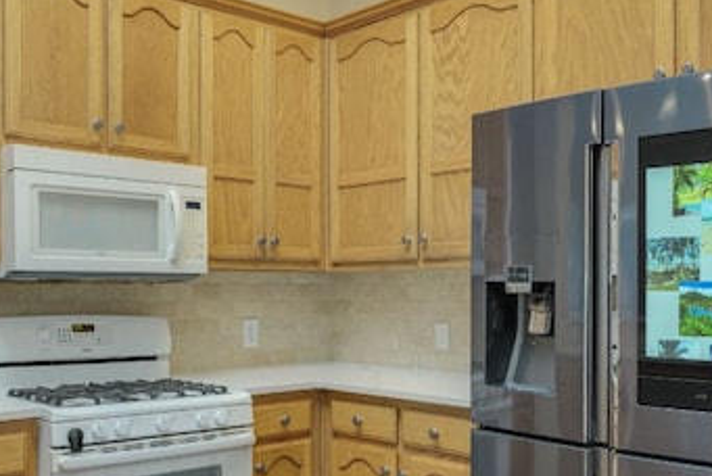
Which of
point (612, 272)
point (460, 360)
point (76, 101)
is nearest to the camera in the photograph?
point (612, 272)

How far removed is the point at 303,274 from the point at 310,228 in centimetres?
41

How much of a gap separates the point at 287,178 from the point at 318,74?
1.65 ft

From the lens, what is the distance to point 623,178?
7.16 ft

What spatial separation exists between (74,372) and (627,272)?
6.39ft

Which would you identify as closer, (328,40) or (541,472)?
(541,472)

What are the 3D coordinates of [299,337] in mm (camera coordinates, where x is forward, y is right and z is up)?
(3905, -264, -463)

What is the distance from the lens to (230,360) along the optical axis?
362cm

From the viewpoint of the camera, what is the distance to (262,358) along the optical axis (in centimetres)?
374

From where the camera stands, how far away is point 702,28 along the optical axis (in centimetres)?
253

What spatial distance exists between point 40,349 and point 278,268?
3.33ft

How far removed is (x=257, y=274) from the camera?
12.3 ft

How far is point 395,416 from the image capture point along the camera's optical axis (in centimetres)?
296

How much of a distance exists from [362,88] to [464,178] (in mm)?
695

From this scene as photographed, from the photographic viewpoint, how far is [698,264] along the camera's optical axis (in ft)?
6.64

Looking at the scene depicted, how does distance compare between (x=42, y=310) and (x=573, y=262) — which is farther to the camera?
(x=42, y=310)

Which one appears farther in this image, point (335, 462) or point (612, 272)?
point (335, 462)

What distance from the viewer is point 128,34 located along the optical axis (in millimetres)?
3051

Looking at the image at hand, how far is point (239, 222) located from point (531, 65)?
126 cm

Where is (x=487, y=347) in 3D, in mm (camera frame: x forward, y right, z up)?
(2458, 381, -320)

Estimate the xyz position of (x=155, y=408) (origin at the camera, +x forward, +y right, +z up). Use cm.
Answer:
(261, -63, -54)

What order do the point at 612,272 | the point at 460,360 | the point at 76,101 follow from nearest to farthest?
the point at 612,272 < the point at 76,101 < the point at 460,360

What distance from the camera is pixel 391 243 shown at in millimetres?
3368
